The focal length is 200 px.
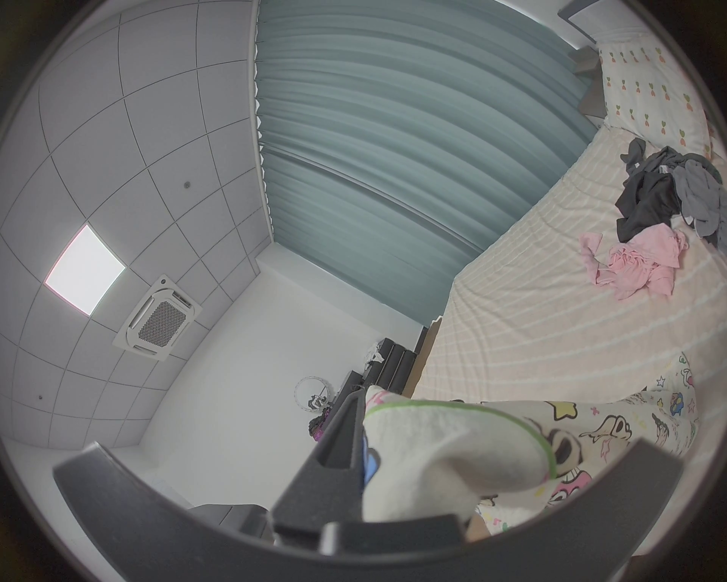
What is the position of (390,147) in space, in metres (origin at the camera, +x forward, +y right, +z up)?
(1.278, 0.215, 1.093)

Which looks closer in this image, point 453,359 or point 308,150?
point 453,359

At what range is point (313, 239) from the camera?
2594mm

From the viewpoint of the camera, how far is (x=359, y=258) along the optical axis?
8.005 feet

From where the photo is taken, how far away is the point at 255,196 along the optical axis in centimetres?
221.9

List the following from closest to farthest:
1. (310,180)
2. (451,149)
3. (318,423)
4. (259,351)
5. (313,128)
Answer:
1. (451,149)
2. (313,128)
3. (310,180)
4. (318,423)
5. (259,351)

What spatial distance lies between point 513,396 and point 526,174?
1.348 m

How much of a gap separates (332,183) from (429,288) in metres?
1.561

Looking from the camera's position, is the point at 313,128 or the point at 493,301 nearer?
the point at 493,301

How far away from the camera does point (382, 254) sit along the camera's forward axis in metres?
2.204

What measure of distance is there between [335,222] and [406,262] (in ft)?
3.024

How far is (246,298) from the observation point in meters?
2.931

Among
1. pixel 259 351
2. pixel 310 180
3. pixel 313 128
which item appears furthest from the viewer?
pixel 259 351

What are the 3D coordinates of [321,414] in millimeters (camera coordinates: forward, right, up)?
(2437, -580, -1715)

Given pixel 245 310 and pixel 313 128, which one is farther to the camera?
pixel 245 310

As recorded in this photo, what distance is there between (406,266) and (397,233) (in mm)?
430

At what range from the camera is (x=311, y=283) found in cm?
293.7

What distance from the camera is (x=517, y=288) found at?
79.7 cm

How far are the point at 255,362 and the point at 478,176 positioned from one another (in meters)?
3.356

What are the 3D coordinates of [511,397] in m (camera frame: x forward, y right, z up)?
(0.522, 0.511, -0.363)

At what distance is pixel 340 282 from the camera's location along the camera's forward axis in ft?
9.901

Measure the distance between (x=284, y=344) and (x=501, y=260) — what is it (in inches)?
111.13

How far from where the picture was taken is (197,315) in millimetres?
2205
